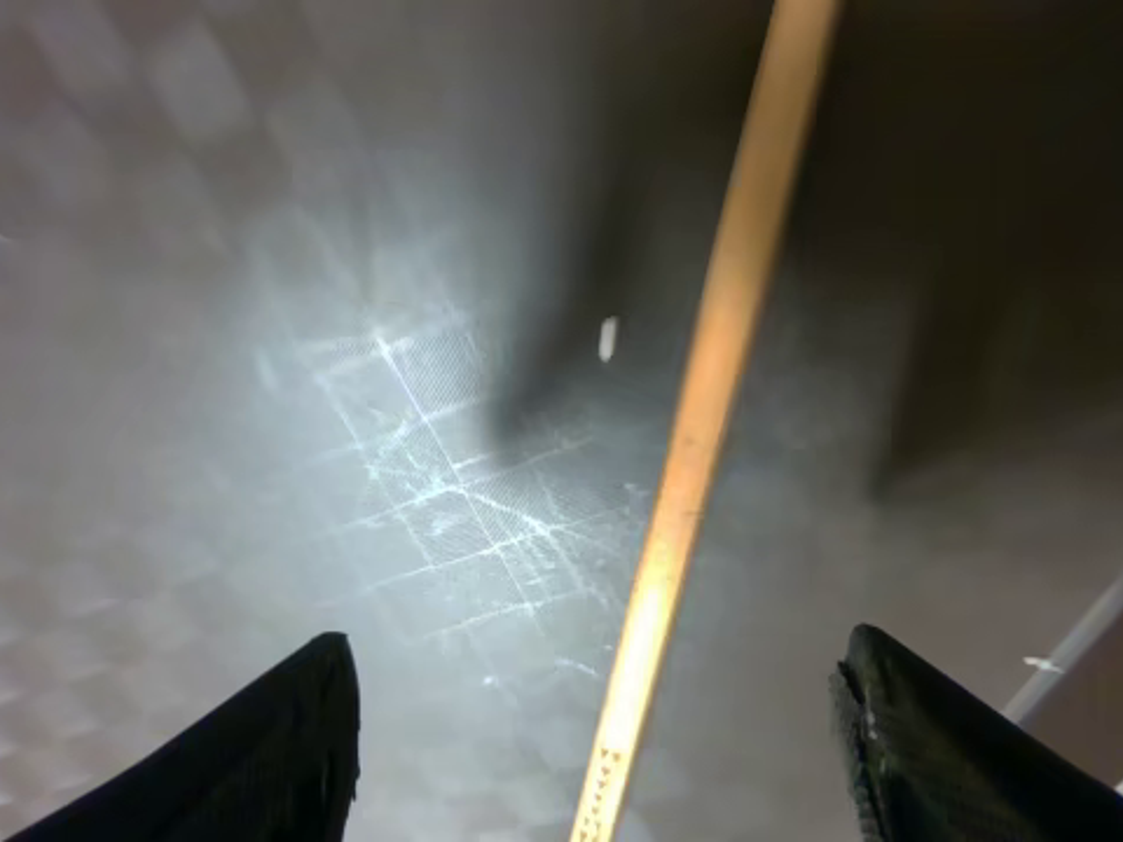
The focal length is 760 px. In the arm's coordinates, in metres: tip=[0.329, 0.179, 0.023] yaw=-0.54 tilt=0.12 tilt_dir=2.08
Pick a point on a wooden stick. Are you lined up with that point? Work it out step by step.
Wooden stick: at (791, 66)
Going straight down, the gripper lands at: (604, 563)
Gap right in the image ≈ 0.021 m
Gap up in the image ≈ 0.073 m
Image right, in the arm's axes = (cos(yaw), sin(yaw)) = (cos(-0.54), sin(-0.54)) = (0.858, -0.514)
Image up, in the arm's axes = (-sin(yaw), cos(yaw)) = (0.514, 0.858)
Move = gap right * image right + gap up * image up = 0.021 * (0.858, -0.514) + 0.073 * (0.514, 0.858) = (0.056, 0.052) m
Target = tip + move = (0.329, 0.179) + (0.056, 0.052) = (0.385, 0.231) m
Length of the move = sqrt(0.056^2 + 0.052^2) = 0.076 m
Lined up (within 0.02 m)? 0.076 >= 0.02, so no
